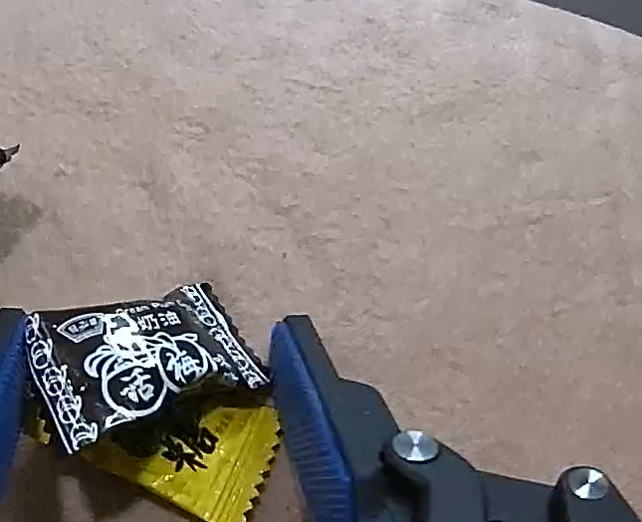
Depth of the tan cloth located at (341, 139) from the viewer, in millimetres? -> 164
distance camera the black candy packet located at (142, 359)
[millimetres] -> 109
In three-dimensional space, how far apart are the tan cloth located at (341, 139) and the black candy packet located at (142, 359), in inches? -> 3.3
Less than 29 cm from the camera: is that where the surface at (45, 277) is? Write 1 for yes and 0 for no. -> 1
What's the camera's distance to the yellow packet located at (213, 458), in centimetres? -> 11.0
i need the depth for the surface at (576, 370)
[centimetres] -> 14.0
